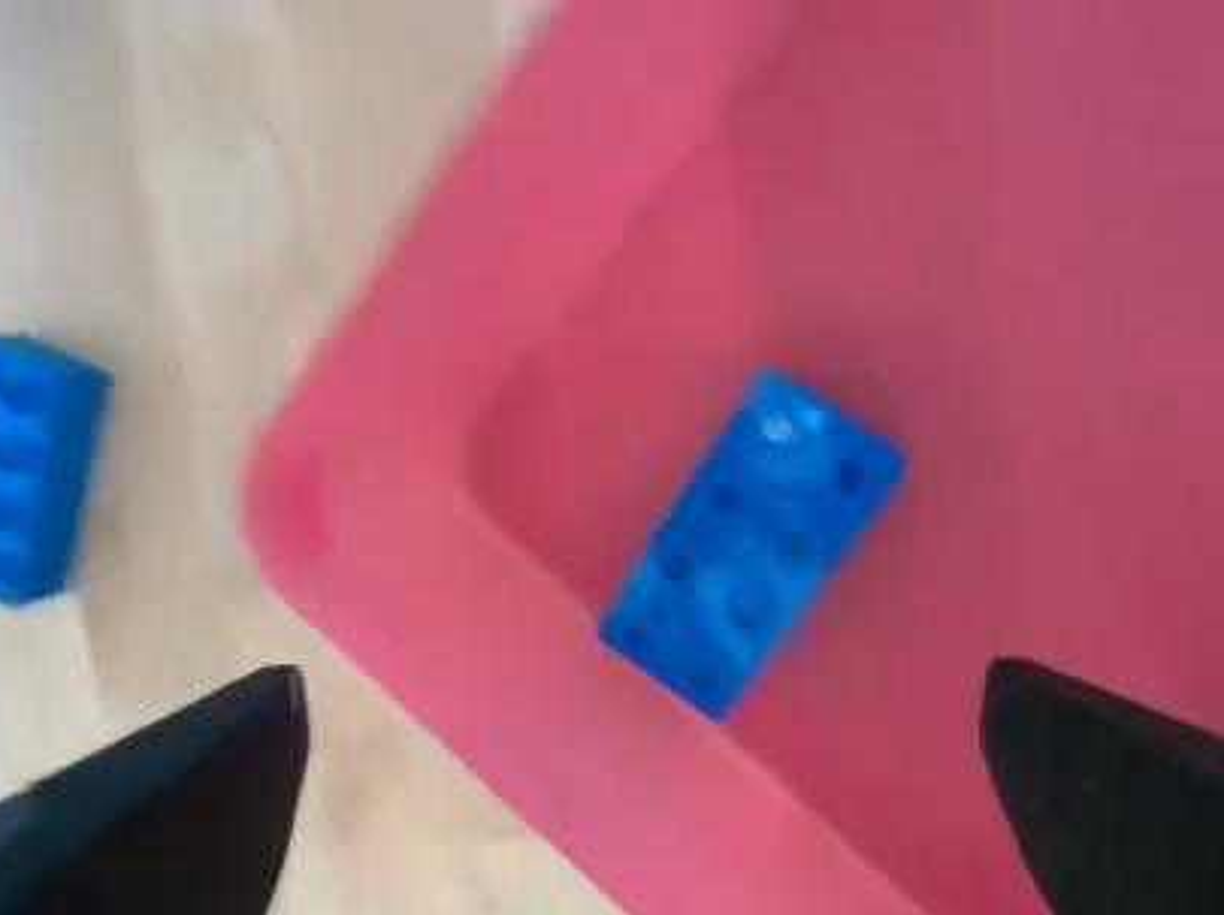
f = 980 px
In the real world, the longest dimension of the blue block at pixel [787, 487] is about 0.06 m.
